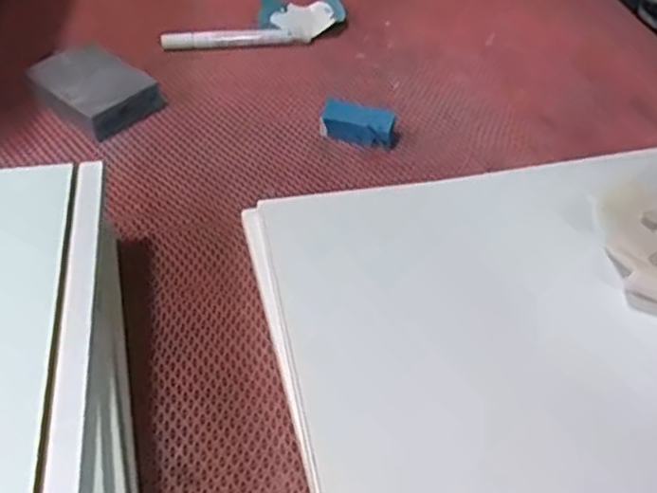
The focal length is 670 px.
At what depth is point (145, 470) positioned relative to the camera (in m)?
0.36

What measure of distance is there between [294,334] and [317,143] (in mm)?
211

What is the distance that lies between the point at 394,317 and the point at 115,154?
0.885 feet

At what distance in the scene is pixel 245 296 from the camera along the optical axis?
17.84 inches

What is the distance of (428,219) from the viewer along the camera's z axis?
468 millimetres

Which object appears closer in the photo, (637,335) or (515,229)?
(637,335)

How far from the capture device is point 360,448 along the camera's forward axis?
372 mm

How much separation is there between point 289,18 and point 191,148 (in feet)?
0.70

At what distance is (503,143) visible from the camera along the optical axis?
1.862 ft

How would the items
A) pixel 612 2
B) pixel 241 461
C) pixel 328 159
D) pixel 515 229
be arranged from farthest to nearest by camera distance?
pixel 612 2, pixel 328 159, pixel 515 229, pixel 241 461

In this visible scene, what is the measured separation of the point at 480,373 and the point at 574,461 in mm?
71

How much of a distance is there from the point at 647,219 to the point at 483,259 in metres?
0.11

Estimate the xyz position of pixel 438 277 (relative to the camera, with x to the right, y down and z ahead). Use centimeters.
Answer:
(7.2, 2.0, 43.6)

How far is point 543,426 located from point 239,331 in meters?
0.20

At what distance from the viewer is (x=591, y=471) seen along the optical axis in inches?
14.68

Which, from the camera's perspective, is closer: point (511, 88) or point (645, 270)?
point (645, 270)

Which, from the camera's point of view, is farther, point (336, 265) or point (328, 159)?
point (328, 159)

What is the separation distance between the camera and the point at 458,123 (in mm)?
587

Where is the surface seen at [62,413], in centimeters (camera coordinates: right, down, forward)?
(-12.2, 7.6, 30.4)

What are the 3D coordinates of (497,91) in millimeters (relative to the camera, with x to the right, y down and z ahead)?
(156, -143, 616)

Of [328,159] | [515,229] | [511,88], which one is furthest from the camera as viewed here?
[511,88]

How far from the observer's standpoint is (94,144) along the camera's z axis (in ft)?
1.78

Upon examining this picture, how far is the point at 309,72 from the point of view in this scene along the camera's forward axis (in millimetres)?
636
